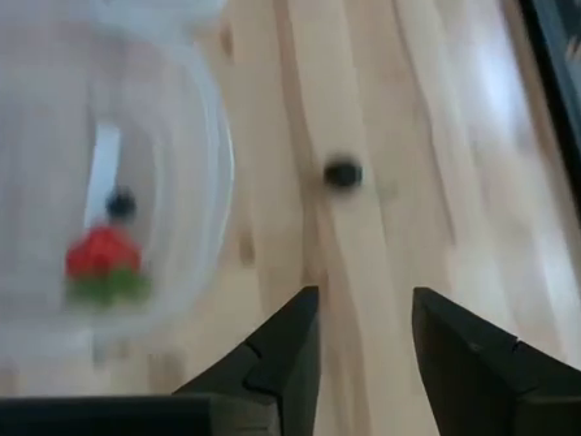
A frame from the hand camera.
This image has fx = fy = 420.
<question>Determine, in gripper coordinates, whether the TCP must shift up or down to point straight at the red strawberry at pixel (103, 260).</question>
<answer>The gripper should go down.</answer>
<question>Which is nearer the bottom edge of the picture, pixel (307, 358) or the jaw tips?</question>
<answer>Pixel (307, 358) is nearer the bottom of the picture than the jaw tips.</answer>
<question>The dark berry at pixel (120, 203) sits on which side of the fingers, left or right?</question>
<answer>For the dark berry at pixel (120, 203), it's left.</answer>
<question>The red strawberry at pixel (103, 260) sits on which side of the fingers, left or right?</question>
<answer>For the red strawberry at pixel (103, 260), it's left.</answer>
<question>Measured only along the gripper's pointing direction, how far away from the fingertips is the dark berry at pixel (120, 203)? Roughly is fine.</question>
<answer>It's 130 millimetres.</answer>
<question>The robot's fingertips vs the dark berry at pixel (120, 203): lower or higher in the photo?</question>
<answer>In the photo, the robot's fingertips appear lower than the dark berry at pixel (120, 203).</answer>
